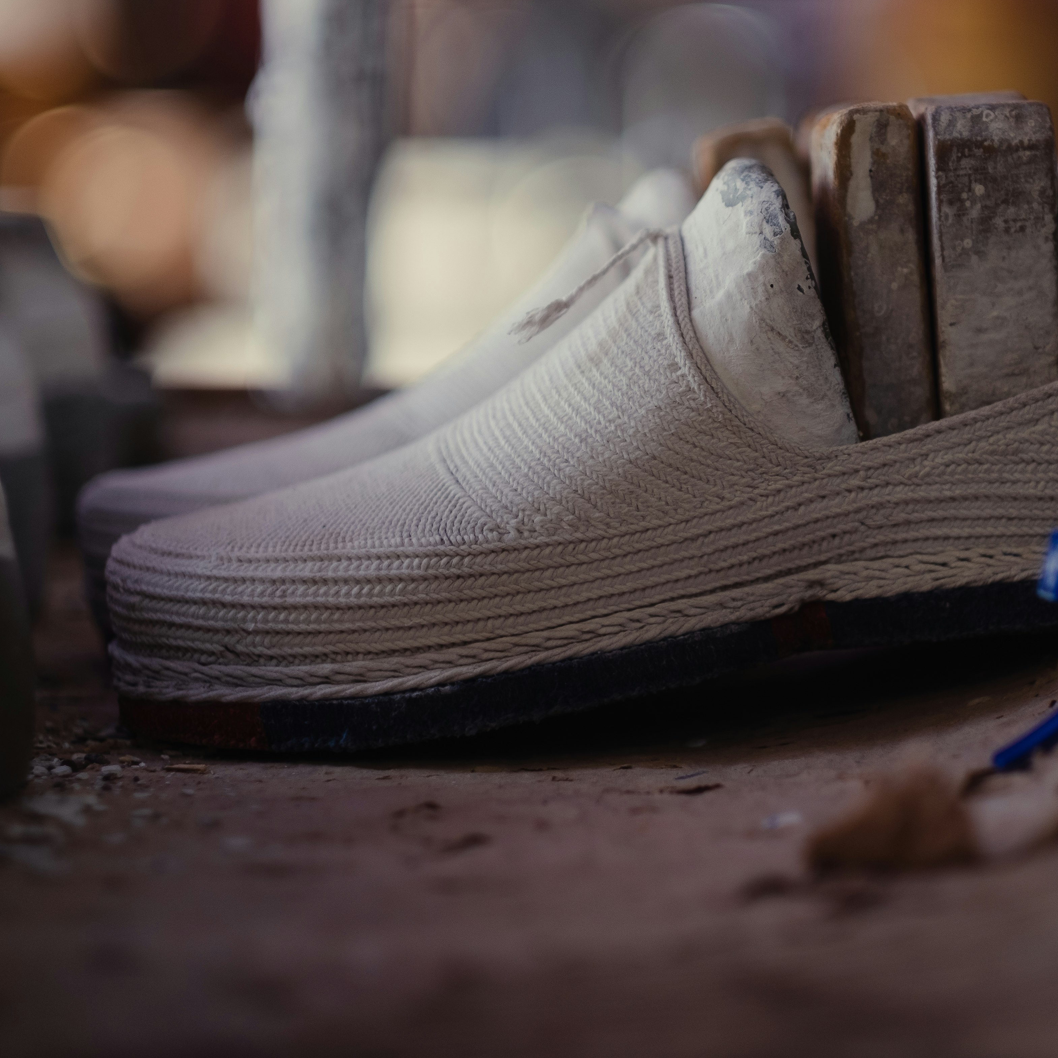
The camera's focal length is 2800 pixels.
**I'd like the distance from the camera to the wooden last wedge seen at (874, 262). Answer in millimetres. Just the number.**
634

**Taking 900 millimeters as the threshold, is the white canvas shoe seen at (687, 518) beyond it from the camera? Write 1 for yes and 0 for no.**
0

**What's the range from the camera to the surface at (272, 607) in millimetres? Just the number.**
625

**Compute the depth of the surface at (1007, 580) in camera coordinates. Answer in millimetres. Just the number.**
627

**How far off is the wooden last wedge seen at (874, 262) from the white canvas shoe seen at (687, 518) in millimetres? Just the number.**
72

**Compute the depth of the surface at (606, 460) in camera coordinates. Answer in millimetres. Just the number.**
622

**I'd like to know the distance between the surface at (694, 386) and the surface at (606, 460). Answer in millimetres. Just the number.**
26

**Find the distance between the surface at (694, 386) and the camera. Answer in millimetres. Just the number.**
619

